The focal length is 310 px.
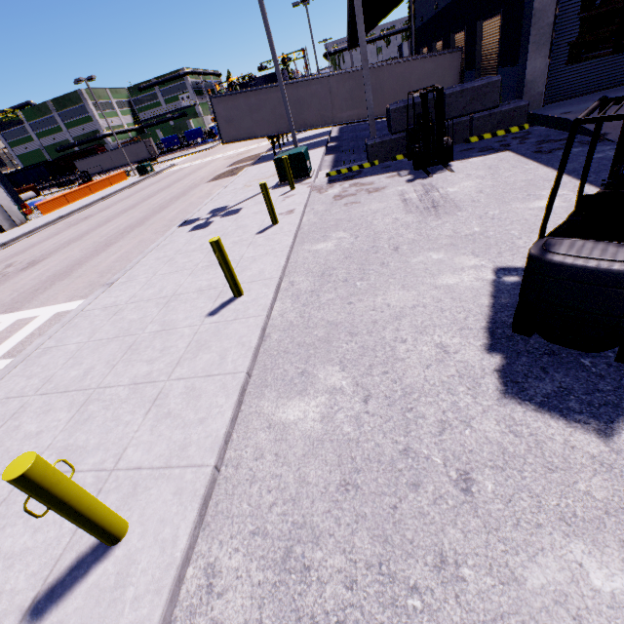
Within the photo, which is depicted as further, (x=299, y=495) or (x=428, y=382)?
(x=428, y=382)

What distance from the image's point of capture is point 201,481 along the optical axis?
3.10m

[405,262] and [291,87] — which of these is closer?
[405,262]

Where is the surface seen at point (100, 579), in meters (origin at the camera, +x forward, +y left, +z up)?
(2.60, 1.76, -2.23)

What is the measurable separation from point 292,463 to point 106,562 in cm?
176

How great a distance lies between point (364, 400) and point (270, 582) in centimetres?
184

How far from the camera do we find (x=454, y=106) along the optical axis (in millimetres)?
11695

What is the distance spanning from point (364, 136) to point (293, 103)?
20.4ft

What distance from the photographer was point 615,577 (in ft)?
6.59

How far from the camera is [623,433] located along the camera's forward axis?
2.67 m

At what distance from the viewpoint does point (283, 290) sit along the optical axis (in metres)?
6.17

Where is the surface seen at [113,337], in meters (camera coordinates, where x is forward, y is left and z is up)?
(5.97, 3.80, -0.49)

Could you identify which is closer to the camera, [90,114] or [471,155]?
[471,155]

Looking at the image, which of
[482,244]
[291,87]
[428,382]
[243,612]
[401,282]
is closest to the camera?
[243,612]

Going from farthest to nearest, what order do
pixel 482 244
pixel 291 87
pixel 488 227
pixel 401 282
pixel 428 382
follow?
pixel 291 87, pixel 488 227, pixel 482 244, pixel 401 282, pixel 428 382

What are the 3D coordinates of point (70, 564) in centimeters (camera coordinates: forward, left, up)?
(276, 214, -223)

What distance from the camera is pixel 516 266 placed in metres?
4.94

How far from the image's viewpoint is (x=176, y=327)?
5.71 metres

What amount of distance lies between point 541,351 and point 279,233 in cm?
658

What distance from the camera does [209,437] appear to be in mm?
3518

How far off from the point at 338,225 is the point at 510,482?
6.86 m

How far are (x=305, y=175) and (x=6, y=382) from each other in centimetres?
1154

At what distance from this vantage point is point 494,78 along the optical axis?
438 inches
